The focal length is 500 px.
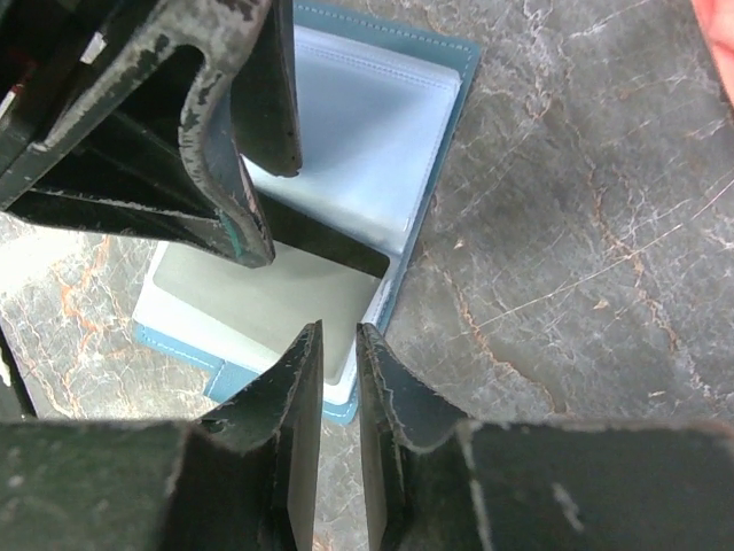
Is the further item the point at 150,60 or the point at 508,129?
the point at 508,129

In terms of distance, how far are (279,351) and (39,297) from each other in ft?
0.42

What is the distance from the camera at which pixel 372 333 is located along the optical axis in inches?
5.19

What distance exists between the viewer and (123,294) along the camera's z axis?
8.73 inches

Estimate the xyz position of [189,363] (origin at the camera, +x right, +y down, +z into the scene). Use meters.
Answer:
(-0.080, 0.039, 0.219)

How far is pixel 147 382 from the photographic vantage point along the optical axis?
0.733ft

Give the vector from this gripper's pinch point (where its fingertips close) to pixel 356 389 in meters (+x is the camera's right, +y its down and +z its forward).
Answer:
(0.004, 0.029, 0.051)

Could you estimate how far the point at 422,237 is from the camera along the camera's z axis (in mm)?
200

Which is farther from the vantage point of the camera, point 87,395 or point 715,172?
point 87,395

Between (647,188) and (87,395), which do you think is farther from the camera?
(87,395)

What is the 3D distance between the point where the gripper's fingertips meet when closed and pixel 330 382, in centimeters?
5.2

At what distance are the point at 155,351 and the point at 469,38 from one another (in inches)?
7.38

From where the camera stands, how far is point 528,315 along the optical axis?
0.20 metres

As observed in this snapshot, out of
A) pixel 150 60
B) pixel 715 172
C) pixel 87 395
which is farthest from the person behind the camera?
pixel 87 395

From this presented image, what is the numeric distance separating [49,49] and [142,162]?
3.3cm

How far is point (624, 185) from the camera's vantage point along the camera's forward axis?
0.615 feet

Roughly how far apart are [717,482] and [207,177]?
3.60 inches

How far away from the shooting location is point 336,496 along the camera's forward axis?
0.21 m

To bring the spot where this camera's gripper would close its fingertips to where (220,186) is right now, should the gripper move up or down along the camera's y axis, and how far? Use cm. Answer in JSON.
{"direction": "up", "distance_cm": 3.7}

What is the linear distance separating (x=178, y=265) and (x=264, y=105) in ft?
0.28

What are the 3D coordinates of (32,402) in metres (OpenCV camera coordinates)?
(-0.164, 0.062, 0.233)

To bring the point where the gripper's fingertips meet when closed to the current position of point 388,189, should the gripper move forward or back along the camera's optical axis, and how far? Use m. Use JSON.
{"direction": "forward", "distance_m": 0.039}

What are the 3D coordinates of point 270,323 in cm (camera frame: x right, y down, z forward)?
(-3.9, 1.9, 19.6)

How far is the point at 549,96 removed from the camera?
0.619 ft

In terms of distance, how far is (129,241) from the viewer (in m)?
0.22

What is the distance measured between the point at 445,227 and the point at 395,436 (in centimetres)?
14.1

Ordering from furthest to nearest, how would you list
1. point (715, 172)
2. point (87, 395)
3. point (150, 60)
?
point (87, 395) → point (715, 172) → point (150, 60)
